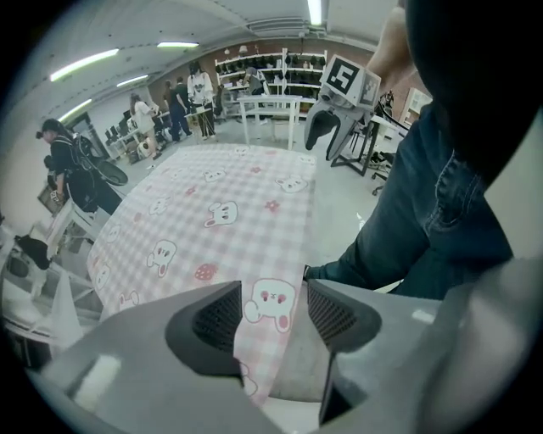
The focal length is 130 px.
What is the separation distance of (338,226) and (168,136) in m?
4.156

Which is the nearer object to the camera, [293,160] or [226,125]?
[293,160]

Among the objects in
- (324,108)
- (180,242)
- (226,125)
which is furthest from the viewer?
(226,125)

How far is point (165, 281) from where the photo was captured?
7.87 inches

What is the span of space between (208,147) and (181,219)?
411 mm

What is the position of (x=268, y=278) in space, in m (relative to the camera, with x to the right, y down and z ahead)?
(-0.007, 0.106, 0.210)

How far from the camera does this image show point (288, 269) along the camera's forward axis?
0.715 feet

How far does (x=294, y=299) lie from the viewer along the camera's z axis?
187 mm

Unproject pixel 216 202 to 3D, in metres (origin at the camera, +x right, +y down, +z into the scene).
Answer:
(-0.149, -0.041, 0.324)

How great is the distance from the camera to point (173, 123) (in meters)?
2.381

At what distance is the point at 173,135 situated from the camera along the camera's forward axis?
2.502 m

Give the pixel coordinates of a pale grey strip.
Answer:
(299, 373)

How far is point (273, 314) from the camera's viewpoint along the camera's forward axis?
175mm

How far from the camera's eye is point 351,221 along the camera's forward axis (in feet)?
3.411

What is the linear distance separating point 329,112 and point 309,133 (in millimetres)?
61

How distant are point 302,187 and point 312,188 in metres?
0.028

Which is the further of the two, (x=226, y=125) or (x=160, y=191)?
(x=226, y=125)

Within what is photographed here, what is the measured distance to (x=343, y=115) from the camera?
0.179 m
